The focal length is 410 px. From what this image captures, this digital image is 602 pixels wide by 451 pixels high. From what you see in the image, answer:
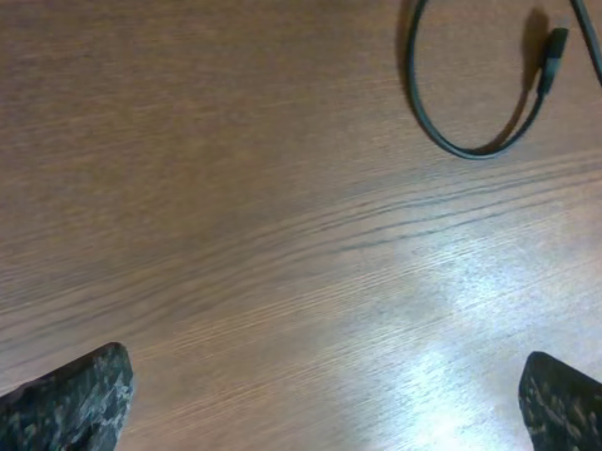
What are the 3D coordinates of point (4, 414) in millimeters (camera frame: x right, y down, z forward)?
(-45, 29, 65)

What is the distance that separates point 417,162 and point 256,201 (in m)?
0.11

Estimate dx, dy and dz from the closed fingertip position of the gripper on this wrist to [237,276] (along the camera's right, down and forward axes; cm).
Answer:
(-4.5, -0.3, 15.5)

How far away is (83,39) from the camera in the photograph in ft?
0.67

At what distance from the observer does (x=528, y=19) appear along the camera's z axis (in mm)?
276

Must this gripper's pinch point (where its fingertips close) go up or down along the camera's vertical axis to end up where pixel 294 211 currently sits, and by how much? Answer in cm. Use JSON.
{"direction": "up", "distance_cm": 4.3}

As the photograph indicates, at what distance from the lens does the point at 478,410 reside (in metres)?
0.34

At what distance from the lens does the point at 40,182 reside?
0.21 meters

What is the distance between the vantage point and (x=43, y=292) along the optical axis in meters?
0.22

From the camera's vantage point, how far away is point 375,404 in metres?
0.30

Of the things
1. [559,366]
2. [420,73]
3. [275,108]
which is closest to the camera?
[559,366]

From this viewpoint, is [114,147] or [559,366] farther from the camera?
[114,147]

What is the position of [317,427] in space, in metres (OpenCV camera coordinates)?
(0.013, 0.145, 0.290)

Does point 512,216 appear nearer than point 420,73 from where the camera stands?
No

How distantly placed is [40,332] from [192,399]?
0.303ft

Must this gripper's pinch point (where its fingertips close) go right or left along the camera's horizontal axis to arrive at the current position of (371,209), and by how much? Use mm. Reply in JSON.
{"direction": "right", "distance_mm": 40}

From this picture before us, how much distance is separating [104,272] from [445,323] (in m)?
0.24

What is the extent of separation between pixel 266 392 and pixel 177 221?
128 mm

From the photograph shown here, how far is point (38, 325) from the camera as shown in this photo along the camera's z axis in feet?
0.73

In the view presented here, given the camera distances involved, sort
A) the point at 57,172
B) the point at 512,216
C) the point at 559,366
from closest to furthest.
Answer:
the point at 559,366, the point at 57,172, the point at 512,216

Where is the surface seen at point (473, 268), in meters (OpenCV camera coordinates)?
(0.134, 0.033, 0.304)

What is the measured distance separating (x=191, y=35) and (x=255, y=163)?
7.4 centimetres

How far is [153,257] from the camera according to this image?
0.765 feet

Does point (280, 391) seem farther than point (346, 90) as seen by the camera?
Yes

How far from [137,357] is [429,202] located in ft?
0.69

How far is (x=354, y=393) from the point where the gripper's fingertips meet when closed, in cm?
22.0

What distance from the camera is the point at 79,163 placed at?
0.700 feet
